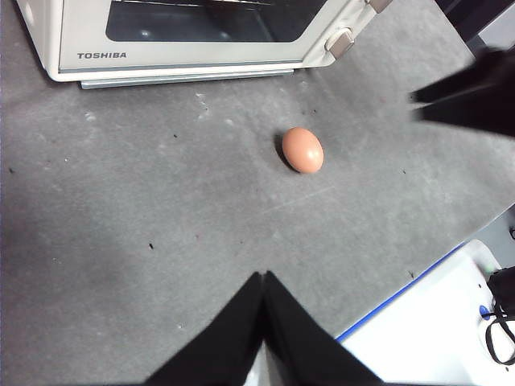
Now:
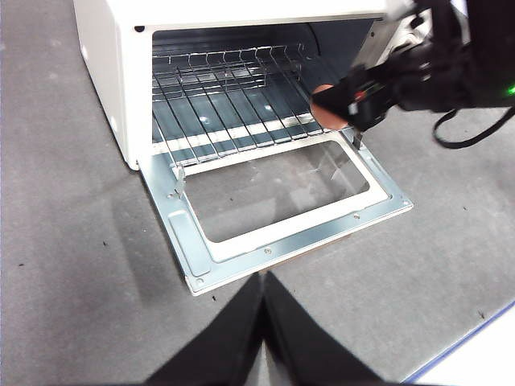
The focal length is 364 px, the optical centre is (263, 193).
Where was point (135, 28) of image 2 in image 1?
out of view
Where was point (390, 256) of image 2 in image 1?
[336, 213]
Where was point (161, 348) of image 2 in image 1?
[84, 301]
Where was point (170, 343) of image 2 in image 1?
[96, 295]
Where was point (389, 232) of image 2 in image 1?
[336, 189]
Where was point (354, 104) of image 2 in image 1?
moved
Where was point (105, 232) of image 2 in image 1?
[11, 157]
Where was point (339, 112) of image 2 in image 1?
moved
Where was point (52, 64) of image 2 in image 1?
out of view
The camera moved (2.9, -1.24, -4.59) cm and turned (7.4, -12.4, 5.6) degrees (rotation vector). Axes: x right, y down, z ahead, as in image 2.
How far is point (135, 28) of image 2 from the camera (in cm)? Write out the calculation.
Same point in image 1: out of view, so can't triangulate
Depth ≈ 26.5 cm
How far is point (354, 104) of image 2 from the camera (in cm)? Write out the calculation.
Same point in image 1: it moved, so can't triangulate
Depth ≈ 37.8 cm
